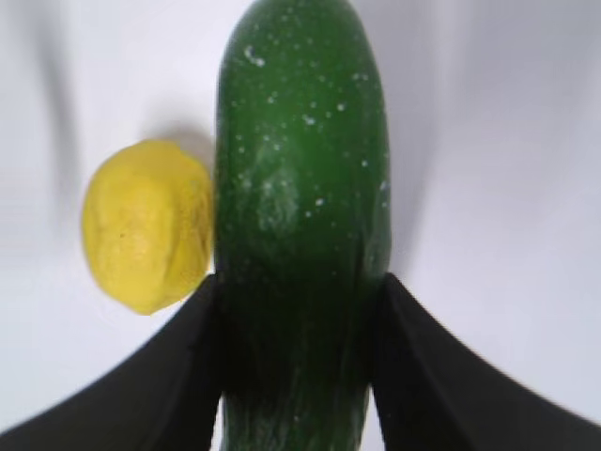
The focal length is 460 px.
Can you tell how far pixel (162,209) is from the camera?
The camera is 161 millimeters from pixel (162,209).
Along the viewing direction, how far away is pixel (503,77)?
Depth: 161 millimeters.
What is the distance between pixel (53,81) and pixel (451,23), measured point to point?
About 154 millimeters apart.
